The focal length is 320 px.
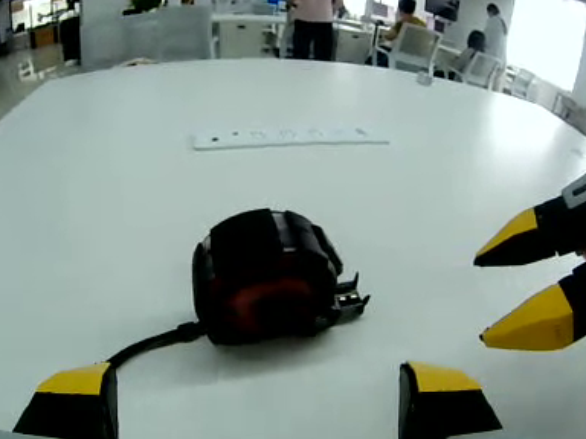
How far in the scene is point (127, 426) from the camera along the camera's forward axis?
0.14 metres

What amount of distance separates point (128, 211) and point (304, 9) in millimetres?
2960

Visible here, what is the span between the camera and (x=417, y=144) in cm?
51.0

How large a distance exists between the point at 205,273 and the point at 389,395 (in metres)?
0.14

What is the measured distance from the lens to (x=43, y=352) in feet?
0.54

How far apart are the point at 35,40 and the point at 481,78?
7096mm

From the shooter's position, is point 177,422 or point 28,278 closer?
point 177,422

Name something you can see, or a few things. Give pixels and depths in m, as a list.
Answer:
- white power strip [287,140]: 0.446 m
- black tape measure [264,276]: 0.161 m

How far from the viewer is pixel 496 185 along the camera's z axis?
0.44m

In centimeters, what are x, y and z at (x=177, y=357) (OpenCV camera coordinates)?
(-7.4, 9.1, 18.8)

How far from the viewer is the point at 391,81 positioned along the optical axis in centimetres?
88.8

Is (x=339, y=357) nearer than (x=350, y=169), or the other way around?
(x=339, y=357)

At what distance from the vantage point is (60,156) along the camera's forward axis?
36.4cm

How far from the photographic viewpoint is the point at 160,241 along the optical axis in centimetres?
26.7

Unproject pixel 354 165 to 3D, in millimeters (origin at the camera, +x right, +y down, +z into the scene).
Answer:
(81, -70, 414)

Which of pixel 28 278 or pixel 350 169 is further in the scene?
pixel 350 169

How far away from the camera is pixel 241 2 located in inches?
177.92

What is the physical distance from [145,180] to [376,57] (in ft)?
10.67
